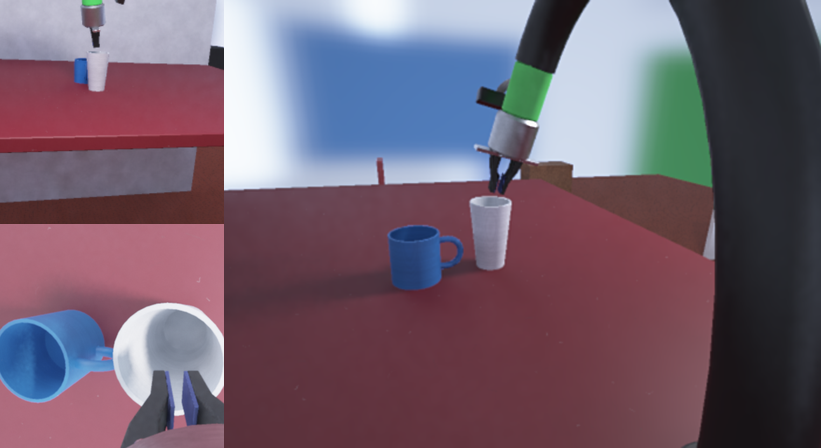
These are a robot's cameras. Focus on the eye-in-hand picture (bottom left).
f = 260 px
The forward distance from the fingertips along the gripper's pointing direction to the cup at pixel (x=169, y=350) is 11.3 cm.
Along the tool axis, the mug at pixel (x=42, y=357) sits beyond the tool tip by 14.7 cm.
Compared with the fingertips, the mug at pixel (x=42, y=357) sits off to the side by 13.1 cm left.
